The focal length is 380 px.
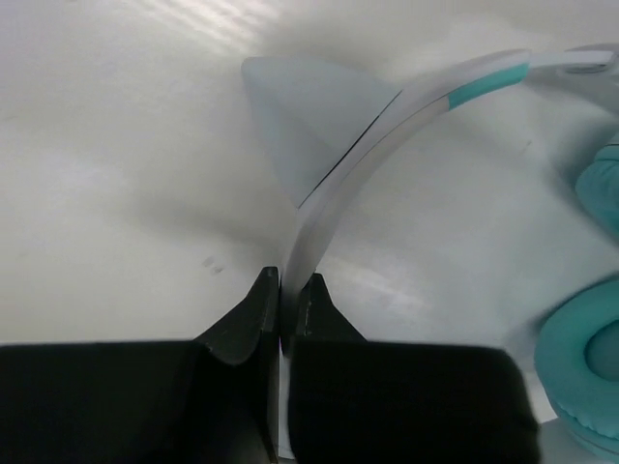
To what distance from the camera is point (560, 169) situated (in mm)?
162

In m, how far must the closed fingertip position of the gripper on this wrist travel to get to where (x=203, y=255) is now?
0.043

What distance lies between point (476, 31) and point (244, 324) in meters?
0.131

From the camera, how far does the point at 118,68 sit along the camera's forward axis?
0.132 metres

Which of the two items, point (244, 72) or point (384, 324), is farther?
point (384, 324)

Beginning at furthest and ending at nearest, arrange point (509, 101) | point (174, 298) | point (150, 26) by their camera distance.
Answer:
point (174, 298)
point (509, 101)
point (150, 26)

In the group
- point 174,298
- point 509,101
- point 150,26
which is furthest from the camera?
point 174,298

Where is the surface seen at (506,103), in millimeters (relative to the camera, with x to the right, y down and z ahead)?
(78, -52, 149)

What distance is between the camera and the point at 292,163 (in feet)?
0.495

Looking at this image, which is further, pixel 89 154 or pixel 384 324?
pixel 384 324

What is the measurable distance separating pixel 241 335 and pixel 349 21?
11.3 centimetres

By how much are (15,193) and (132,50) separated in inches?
2.88

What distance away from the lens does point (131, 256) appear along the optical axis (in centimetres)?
16.1

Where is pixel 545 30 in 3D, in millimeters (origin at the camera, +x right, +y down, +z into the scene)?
(88, -76, 140)

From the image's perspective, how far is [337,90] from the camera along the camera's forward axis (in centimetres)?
14.1

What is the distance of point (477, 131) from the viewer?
15.2 cm

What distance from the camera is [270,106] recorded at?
0.465 feet

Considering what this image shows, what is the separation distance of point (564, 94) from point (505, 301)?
0.096m

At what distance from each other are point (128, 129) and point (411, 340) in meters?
0.159

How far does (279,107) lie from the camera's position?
0.142m

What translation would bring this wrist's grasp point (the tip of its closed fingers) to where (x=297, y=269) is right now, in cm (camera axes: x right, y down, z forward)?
(0.2, -0.6, -2.6)

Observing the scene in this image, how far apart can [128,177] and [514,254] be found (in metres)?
0.172

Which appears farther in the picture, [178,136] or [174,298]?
[174,298]

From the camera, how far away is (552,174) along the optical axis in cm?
16.2

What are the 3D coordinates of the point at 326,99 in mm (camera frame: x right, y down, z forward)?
(6, -51, 142)

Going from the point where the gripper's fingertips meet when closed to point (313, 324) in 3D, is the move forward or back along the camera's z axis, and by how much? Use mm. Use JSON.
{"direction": "back", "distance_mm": 60}

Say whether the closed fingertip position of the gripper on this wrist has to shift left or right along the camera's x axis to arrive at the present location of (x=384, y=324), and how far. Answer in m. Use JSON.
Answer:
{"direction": "right", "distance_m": 0.043}
